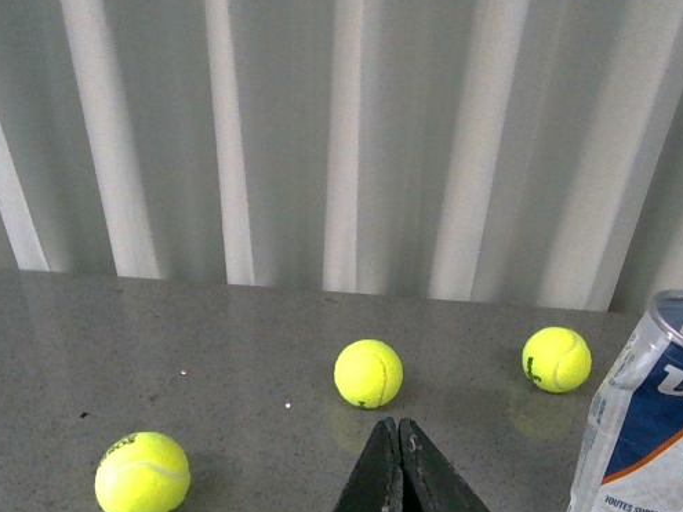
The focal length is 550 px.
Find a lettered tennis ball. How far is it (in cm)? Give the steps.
Location: (142, 475)
Edges: (95, 478), (189, 478)
Apparent size = 189 − 95 = 94 px
Real size ≈ 6.5 cm
Distance from the camera = focal length × real size ÷ apparent size = 550 × 6.5 ÷ 94 = 38.0 cm
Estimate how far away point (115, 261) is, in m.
0.767
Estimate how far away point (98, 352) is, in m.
0.616
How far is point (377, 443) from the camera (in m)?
0.089
